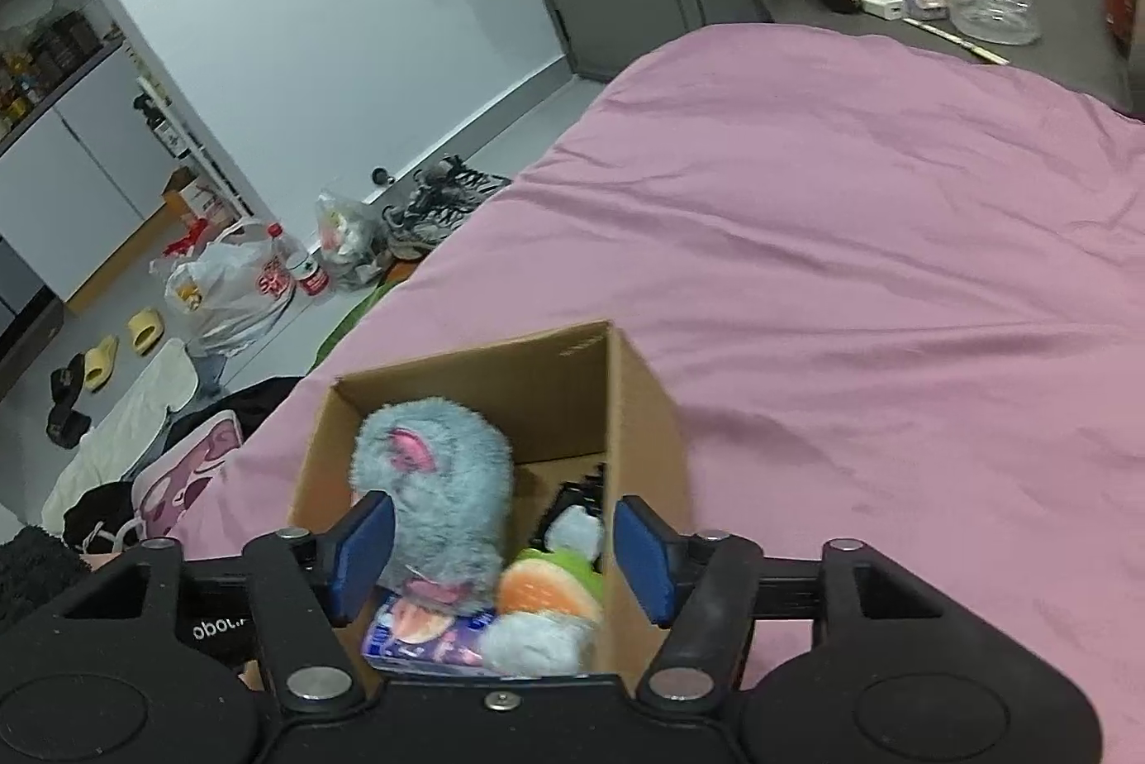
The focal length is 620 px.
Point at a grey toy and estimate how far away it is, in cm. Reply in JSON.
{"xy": [435, 455], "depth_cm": 26.2}
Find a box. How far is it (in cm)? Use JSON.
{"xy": [573, 398], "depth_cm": 27.3}
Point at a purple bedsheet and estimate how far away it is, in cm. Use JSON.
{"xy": [871, 257], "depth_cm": 30.2}
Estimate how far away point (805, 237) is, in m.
0.332
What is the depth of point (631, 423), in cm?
21.6
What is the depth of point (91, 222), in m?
1.910
